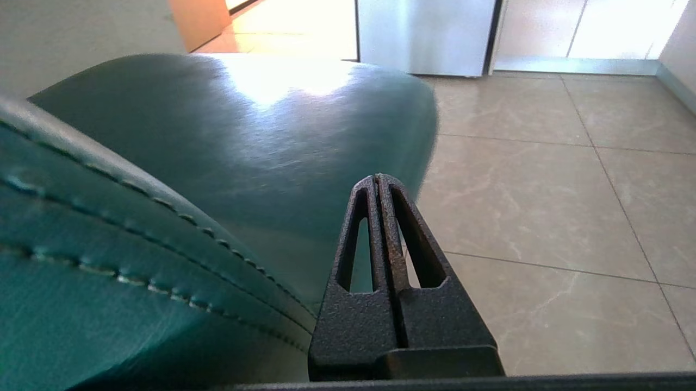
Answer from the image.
Which is at less depth: the spot at pixel <472, 151> or the spot at pixel <561, 326>? -> That's the spot at pixel <561, 326>.
For this image, determine the depth of the spot at pixel <628, 273>. I need it in inches. -> Approximately 33.4 inches.
What's the 3D distance the spot at pixel <561, 326> to the spot at pixel <444, 90>? I need it in inches. -> Approximately 46.4 inches.
For this image, determine the depth of the spot at pixel <558, 356>. I need it in inches. -> That's 28.1 inches.
Say whether the spot at pixel <620, 282> is located less than 50 inches from the camera that shot this. -> yes
So is the spot at pixel <444, 90> further from the camera than 48 inches, would you say? -> yes
Estimate the camera's range to the spot at pixel <404, 48>. I need it in inches. -> It's roughly 66.3 inches from the lens.
